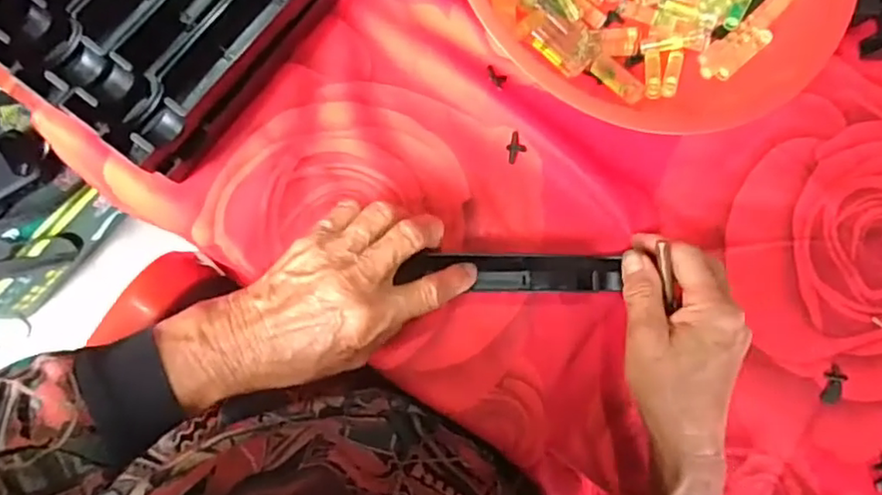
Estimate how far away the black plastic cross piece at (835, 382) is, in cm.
43.1
